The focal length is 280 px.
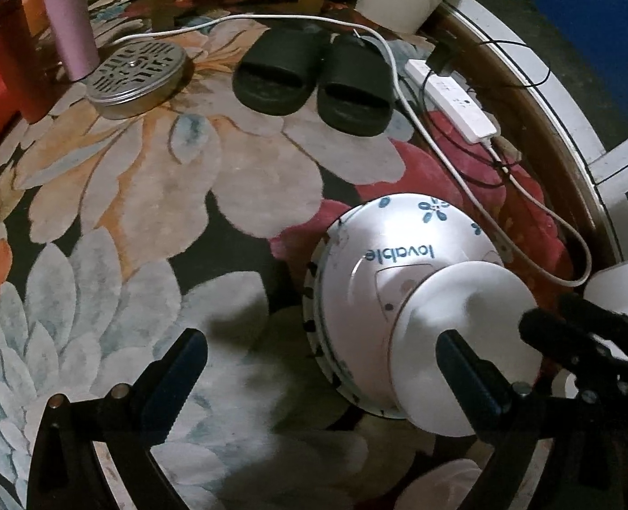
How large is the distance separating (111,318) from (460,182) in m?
0.414

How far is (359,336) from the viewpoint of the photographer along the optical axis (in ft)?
0.633

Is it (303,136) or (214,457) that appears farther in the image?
(303,136)

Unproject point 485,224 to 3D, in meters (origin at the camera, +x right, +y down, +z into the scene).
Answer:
(0.225, -0.040, 0.311)

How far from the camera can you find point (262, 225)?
24.1 centimetres

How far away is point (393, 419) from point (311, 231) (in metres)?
0.191

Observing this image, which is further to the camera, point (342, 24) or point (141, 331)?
point (342, 24)

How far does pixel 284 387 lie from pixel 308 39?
1.239 feet

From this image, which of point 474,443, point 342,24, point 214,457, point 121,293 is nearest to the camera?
point 214,457

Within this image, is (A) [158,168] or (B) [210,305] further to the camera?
(A) [158,168]

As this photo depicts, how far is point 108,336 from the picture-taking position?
0.590ft

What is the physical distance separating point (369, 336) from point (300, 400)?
79 millimetres

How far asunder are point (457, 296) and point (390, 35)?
0.563 meters

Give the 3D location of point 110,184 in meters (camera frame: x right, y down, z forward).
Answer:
(-0.206, -0.071, 0.216)

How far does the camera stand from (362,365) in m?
0.179

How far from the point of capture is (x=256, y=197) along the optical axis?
248 millimetres

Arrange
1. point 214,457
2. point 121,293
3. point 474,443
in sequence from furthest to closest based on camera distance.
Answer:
point 474,443
point 121,293
point 214,457

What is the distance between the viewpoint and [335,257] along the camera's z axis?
7.80 inches

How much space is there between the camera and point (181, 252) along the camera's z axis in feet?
0.712

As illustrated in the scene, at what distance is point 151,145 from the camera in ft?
0.782

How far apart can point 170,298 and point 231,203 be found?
100mm

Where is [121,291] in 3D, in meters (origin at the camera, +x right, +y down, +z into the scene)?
(-0.165, 0.031, 0.194)

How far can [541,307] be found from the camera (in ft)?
0.983
